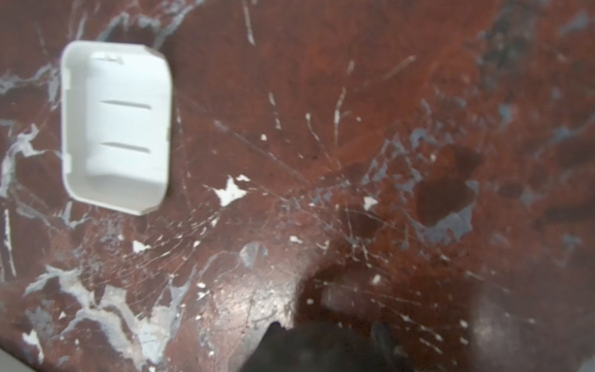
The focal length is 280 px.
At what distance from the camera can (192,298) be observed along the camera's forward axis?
12.0 cm

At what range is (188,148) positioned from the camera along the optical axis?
0.111 m

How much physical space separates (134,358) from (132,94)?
0.356ft

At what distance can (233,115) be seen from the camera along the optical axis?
0.103 m

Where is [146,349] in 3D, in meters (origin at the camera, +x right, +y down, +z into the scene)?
(-0.065, 0.067, 0.133)

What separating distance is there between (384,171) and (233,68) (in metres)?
0.063

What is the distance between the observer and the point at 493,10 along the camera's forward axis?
7.1 centimetres

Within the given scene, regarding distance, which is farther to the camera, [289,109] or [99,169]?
[99,169]

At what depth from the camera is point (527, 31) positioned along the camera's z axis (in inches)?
2.73

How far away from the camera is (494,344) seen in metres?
0.084

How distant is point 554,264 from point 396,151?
0.180 ft

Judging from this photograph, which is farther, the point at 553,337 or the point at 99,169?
the point at 99,169

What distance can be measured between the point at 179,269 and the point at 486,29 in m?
0.134

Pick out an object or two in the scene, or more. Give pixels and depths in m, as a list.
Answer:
- small white cover (117,126): 0.113 m

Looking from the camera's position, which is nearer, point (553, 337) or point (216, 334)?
point (553, 337)

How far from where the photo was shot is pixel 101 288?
137mm

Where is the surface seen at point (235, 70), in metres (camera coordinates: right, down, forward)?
(-0.021, -0.038, 0.100)

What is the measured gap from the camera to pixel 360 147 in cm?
8.9
